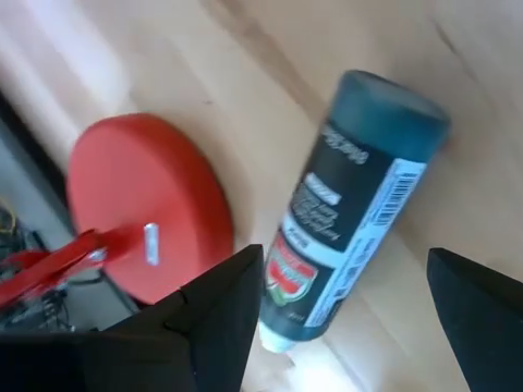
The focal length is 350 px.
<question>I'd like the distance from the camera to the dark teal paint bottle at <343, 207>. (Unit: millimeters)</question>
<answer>Its depth is about 147 millimeters.</answer>
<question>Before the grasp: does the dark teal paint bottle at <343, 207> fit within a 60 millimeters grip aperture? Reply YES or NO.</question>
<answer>YES</answer>
